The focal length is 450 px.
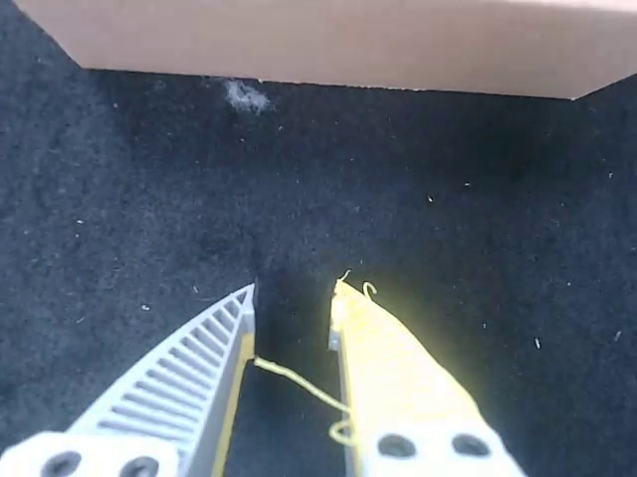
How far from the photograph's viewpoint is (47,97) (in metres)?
0.159

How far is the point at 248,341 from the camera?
120mm

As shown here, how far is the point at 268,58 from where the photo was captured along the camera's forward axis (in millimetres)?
152

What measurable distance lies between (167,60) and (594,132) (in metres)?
0.161

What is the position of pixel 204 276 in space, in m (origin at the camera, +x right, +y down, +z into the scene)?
(-0.036, 0.015, 0.158)

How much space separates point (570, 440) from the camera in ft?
0.537

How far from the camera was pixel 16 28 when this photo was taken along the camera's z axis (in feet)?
0.524

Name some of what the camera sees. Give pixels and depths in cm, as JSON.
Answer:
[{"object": "box wall", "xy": [319, 40], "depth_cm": 14.1}]

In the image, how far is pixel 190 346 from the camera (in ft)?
0.346

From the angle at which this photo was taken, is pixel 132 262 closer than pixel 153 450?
No

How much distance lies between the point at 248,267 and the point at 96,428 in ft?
0.277

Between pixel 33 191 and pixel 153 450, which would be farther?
pixel 33 191

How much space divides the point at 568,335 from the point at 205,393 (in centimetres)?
13.9

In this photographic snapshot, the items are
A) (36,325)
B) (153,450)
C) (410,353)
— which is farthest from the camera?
(36,325)

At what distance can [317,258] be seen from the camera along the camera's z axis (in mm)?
162

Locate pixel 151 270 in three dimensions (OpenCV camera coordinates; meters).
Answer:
(-0.054, 0.013, 0.157)

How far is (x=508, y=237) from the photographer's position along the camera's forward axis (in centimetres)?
16.9

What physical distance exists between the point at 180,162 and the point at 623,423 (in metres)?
0.187
